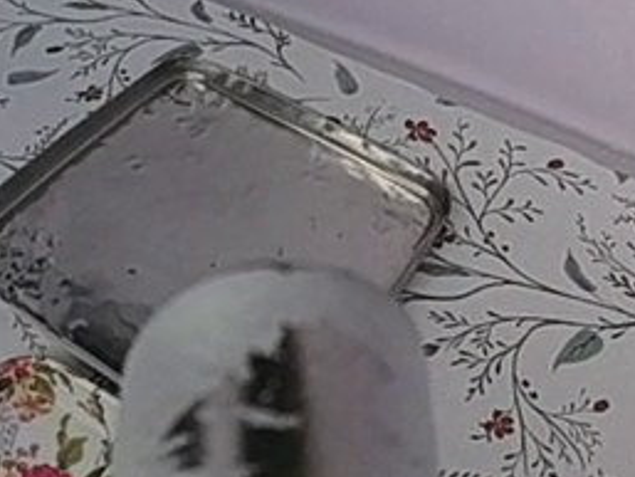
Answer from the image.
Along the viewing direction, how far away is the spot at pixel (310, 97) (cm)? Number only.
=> 47.6
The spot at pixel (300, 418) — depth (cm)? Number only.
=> 7.3
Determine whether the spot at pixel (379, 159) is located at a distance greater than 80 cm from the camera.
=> No
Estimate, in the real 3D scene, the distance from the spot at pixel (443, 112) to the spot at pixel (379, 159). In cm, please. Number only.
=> 6.4
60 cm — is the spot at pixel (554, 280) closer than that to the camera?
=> Yes
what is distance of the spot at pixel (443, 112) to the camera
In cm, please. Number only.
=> 48.0
